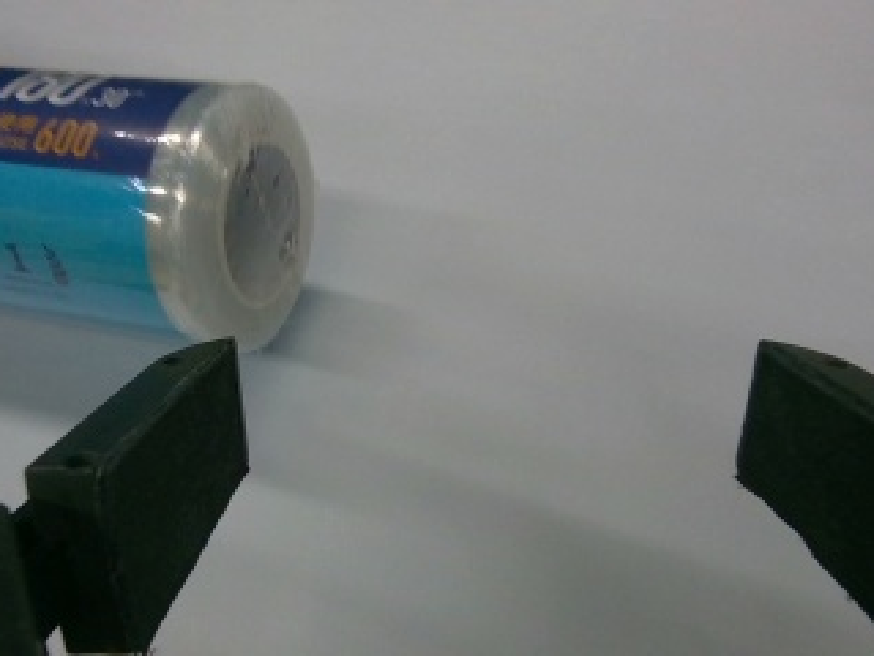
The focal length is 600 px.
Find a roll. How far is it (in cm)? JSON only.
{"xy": [91, 198], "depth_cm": 12.0}
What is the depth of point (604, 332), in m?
0.166
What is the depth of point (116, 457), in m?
0.060
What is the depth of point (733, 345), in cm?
16.3
